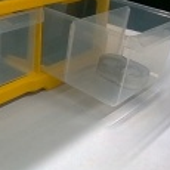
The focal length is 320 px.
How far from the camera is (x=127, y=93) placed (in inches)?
13.90

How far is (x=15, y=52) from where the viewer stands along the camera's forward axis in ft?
1.160

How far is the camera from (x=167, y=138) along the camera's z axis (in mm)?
346

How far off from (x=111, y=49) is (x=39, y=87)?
0.362 ft

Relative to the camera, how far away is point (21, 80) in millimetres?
365

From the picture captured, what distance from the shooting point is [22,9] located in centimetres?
32.5

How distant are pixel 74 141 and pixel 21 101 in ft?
0.303

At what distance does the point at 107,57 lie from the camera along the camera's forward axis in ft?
1.065

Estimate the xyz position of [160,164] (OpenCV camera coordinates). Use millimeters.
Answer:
(66, 72, 305)

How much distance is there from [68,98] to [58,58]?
57 mm

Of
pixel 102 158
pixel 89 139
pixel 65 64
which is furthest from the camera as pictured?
pixel 65 64

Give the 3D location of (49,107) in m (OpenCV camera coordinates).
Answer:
(-0.042, 0.026, 0.369)

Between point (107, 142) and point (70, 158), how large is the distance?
0.157 feet

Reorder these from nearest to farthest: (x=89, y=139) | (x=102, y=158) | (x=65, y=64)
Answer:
(x=102, y=158)
(x=89, y=139)
(x=65, y=64)

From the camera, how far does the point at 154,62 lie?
367 mm

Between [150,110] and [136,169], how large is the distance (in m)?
0.114

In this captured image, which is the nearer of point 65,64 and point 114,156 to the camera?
point 114,156

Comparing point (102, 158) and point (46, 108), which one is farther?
point (46, 108)

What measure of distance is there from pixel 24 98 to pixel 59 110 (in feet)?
0.154

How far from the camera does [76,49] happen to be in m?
0.343

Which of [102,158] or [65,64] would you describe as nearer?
[102,158]

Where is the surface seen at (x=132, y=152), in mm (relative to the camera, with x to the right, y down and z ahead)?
(43, 64, 316)

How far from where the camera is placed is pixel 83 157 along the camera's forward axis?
0.980ft
